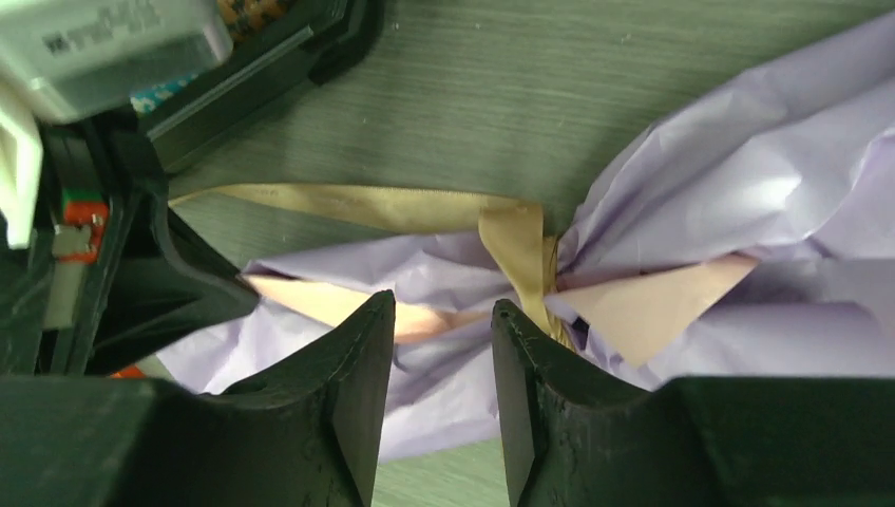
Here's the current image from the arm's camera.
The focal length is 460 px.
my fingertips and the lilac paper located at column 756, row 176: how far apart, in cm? The lilac paper is 10.6 cm away.
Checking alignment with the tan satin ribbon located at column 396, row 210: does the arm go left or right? I'd say left.
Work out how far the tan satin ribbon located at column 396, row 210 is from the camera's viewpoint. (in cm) About 25.4 cm from the camera.
